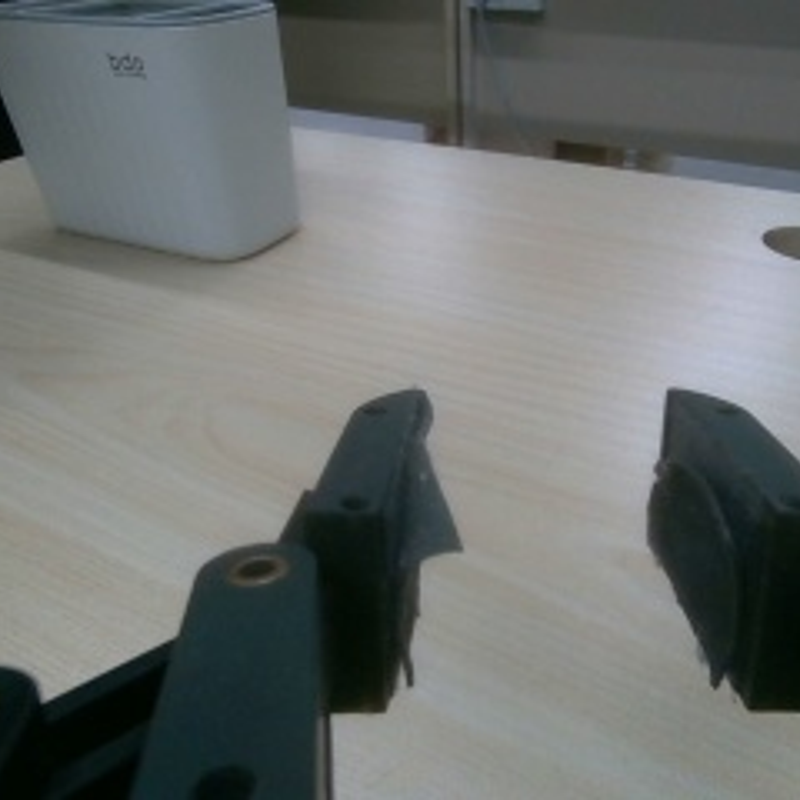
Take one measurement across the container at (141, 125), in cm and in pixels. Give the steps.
Real size ≈ 14.4 cm
Edge pixels: (15, 130), (291, 130)
Size in the image = 291 - 15 = 276 px
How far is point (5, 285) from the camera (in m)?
0.35
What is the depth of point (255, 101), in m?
0.34
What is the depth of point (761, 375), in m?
0.28
